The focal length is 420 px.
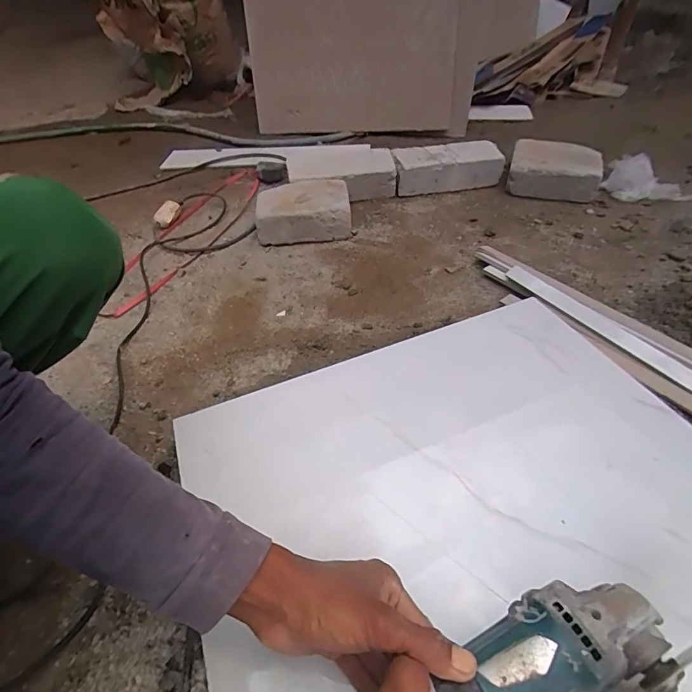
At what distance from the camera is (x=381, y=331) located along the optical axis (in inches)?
28.52

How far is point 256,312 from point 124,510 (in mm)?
535

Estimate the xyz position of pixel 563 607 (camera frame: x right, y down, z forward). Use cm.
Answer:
(15.9, 19.1, 30.4)

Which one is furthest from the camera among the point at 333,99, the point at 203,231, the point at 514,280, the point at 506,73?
the point at 506,73

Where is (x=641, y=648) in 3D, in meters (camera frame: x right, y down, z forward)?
(0.207, 0.212, 0.292)

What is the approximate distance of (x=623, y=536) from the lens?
1.340ft

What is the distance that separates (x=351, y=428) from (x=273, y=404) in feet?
0.357

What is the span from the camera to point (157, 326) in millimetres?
768

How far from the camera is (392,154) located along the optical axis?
106.0 centimetres

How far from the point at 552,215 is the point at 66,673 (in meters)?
1.162

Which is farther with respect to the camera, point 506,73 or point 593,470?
point 506,73

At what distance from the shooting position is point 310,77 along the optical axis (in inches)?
50.55

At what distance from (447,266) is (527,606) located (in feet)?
2.085

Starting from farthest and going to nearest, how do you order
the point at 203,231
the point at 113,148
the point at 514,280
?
the point at 113,148
the point at 203,231
the point at 514,280

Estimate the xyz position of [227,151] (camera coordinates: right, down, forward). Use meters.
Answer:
(-0.367, -0.604, 1.294)

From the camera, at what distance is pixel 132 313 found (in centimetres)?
79.3

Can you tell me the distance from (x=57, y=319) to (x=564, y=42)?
2.616 metres

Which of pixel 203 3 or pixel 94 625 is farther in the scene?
pixel 203 3

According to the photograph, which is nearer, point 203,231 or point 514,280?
point 514,280

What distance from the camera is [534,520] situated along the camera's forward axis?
0.428m

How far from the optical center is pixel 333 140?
1.336 meters

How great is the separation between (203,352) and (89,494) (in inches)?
18.03

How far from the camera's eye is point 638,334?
2.182ft
